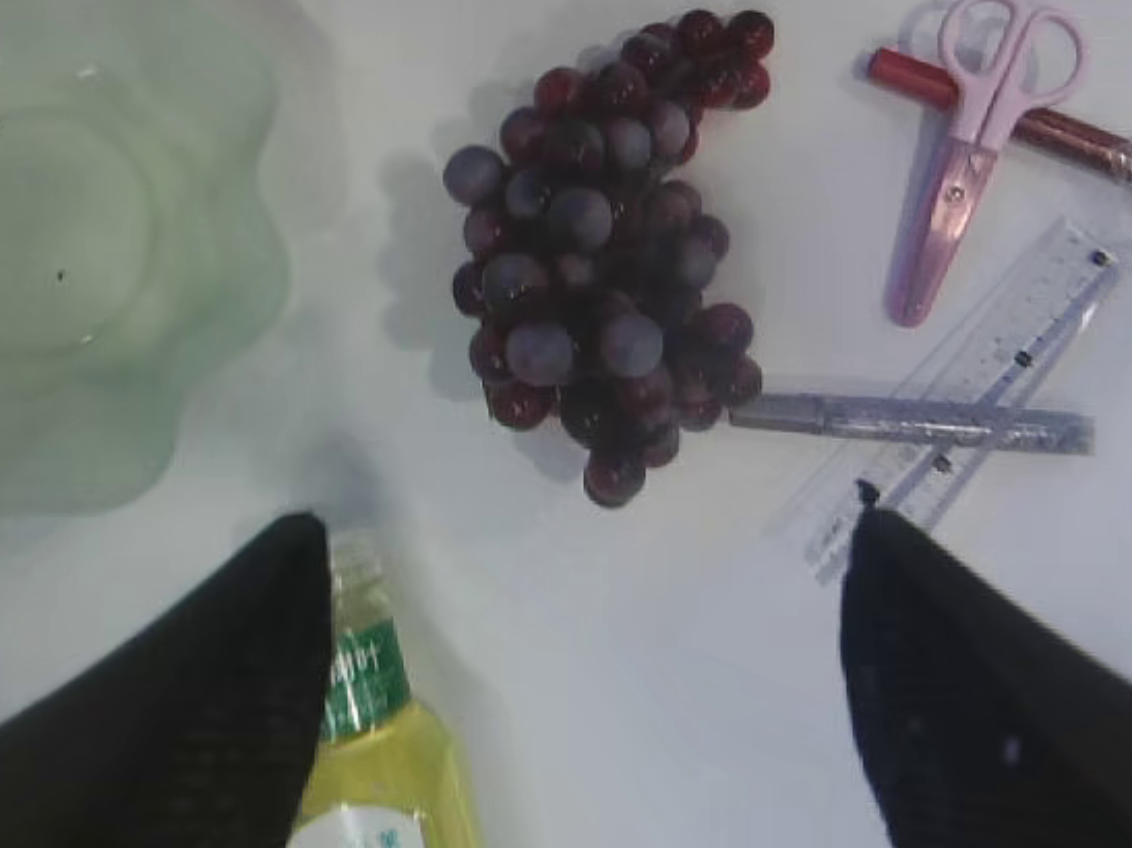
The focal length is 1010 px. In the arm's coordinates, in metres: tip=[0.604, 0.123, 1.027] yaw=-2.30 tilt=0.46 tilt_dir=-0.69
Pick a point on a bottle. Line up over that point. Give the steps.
Bottle: at (390, 786)
Going straight down, the gripper lands at: (589, 476)
Error right in the image ≈ -0.060 m
Error up in the image ≈ -0.094 m
Image right, in the arm's axes = (cos(yaw), sin(yaw)) = (cos(-2.30), sin(-2.30)) = (-0.666, -0.746)
Image up, in the arm's axes = (-sin(yaw), cos(yaw)) = (0.746, -0.666)
Move = error right · image right + error up · image up = -0.060 · (-0.666, -0.746) + (-0.094) · (0.746, -0.666) = (-0.030, 0.107) m
Goal = tip + move = (0.604, 0.123) + (-0.030, 0.107) = (0.574, 0.230) m
Distance to move = √((-0.030)² + 0.107²) = 0.111 m
Lined up to begin with (within 0.02 m)? 0.111 ≥ 0.02, so no
